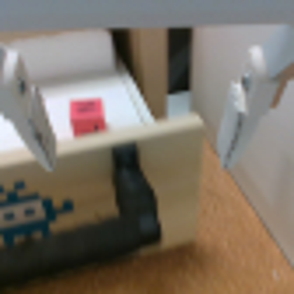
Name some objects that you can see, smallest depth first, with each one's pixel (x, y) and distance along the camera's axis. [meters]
1. wooden drawer: [169, 148]; 0.328 m
2. red block: [85, 117]; 0.385 m

